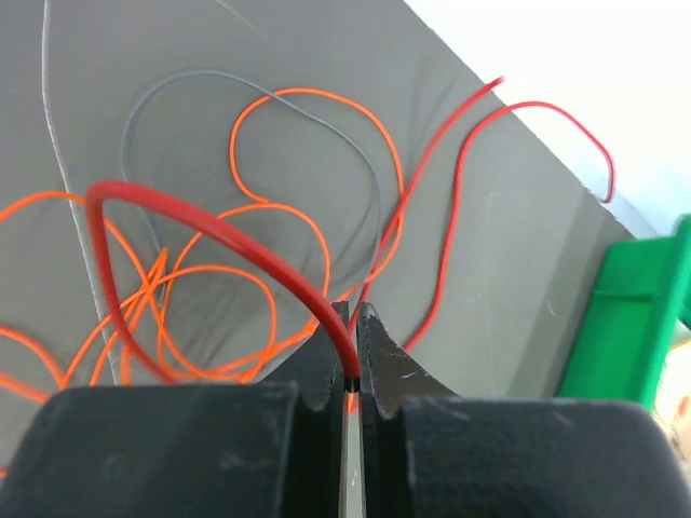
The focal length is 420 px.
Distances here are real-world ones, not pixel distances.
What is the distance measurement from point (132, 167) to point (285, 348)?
10.6 cm

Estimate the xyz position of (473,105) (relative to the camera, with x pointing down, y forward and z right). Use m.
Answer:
(-0.094, 0.257, 0.075)

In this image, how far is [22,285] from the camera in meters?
0.16

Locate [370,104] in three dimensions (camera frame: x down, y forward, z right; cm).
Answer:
(-8.4, 22.7, 1.1)

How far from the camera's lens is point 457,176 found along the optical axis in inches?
9.76

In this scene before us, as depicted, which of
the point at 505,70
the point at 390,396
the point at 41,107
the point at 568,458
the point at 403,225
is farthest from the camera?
the point at 505,70

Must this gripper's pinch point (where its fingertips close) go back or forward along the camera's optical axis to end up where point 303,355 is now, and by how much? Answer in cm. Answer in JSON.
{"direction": "back", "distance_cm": 5.4}

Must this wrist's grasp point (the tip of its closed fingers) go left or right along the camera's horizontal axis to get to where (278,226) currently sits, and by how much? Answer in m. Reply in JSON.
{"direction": "left", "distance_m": 0.036}

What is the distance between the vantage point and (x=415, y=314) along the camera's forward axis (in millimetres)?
235

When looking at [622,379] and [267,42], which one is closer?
[267,42]

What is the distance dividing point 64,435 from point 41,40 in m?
0.20

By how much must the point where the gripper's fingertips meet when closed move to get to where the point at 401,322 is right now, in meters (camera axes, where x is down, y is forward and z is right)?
(0.015, 0.082, 0.026)

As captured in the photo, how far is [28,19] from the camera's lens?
6.50 inches

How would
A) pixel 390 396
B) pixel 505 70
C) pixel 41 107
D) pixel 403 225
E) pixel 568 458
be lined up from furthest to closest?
pixel 505 70, pixel 403 225, pixel 41 107, pixel 390 396, pixel 568 458

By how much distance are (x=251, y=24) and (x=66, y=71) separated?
8.3 centimetres

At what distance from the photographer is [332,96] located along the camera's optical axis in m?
0.22

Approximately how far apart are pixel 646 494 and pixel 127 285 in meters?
0.19

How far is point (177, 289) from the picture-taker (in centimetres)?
18.5

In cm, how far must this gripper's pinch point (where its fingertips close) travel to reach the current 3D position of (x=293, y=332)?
6.6

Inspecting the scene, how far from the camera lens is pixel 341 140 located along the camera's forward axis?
0.22 metres

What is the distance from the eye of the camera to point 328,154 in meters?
0.22

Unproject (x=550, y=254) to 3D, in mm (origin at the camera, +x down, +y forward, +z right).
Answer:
(-4, 280, 133)

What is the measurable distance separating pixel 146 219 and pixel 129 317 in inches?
1.66

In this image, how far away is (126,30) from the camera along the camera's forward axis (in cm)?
17.9

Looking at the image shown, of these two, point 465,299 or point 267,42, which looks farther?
point 465,299

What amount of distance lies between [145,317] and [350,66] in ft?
0.53
